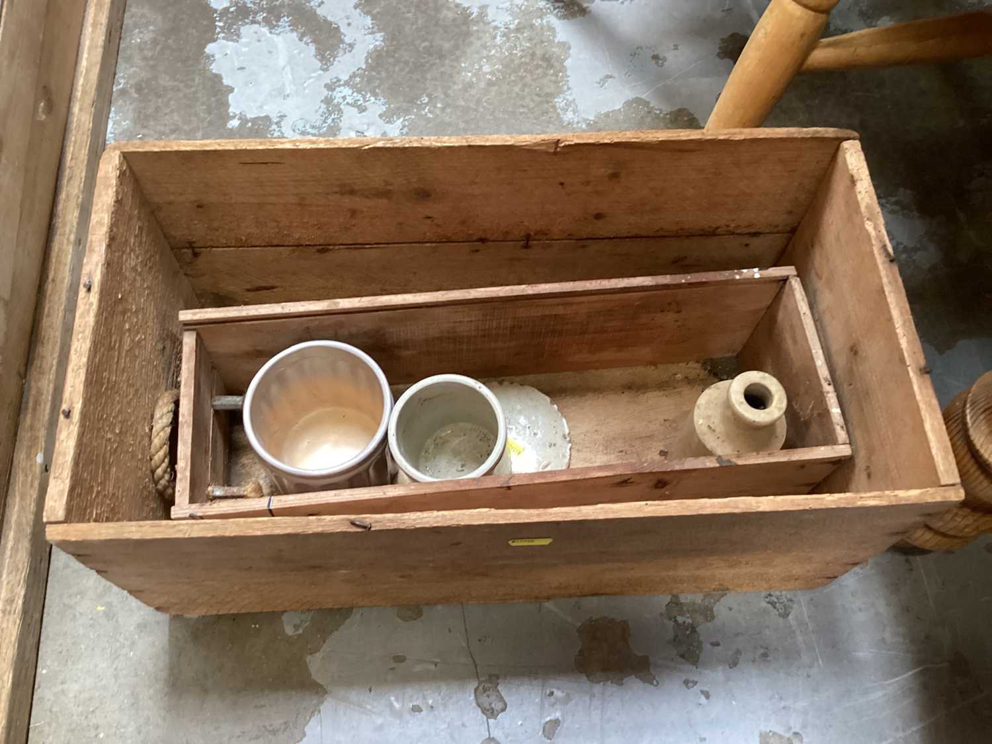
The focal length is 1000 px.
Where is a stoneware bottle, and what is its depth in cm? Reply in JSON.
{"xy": [735, 418], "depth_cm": 82.9}
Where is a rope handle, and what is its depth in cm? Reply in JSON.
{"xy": [164, 444], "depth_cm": 83.4}
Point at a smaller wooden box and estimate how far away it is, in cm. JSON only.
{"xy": [549, 356], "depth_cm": 94.0}
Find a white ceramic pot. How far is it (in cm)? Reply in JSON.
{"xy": [319, 416], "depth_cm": 92.7}
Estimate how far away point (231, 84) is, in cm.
118.0
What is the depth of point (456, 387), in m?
0.87
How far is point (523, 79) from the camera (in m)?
1.20
